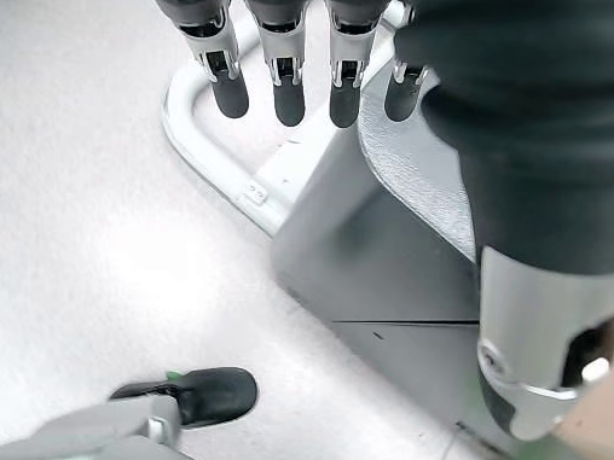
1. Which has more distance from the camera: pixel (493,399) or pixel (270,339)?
That's pixel (270,339).
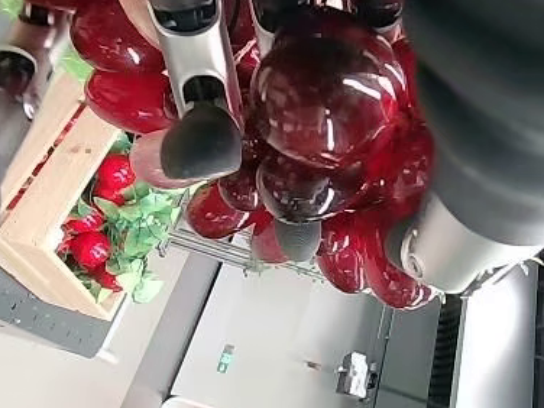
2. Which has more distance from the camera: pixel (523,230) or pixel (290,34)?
That's pixel (290,34).
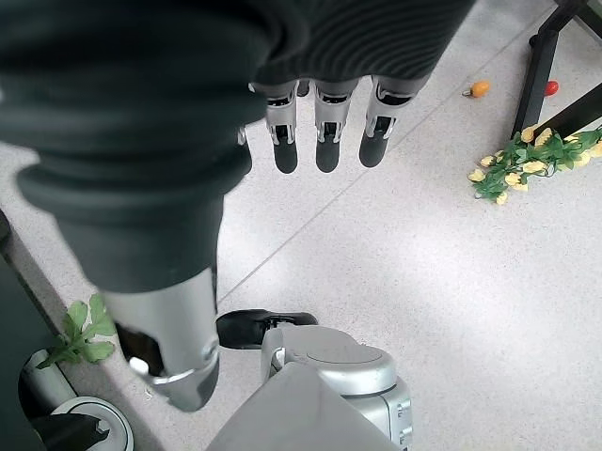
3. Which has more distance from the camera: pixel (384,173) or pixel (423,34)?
That's pixel (384,173).
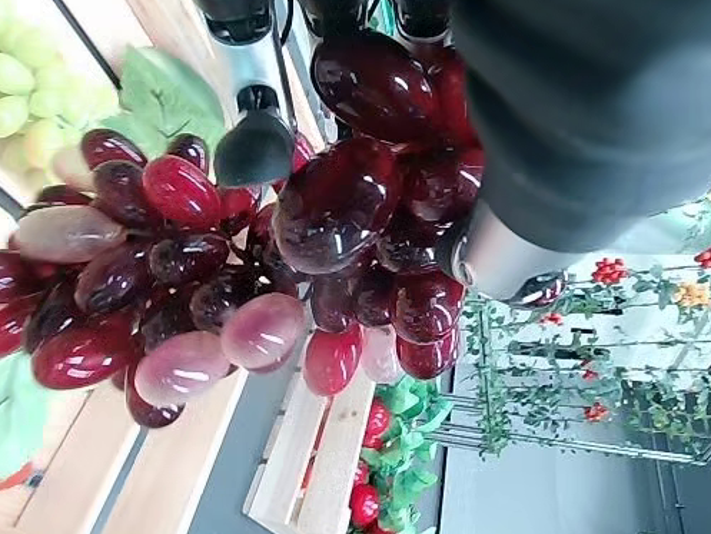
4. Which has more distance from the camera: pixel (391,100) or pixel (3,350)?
That's pixel (3,350).
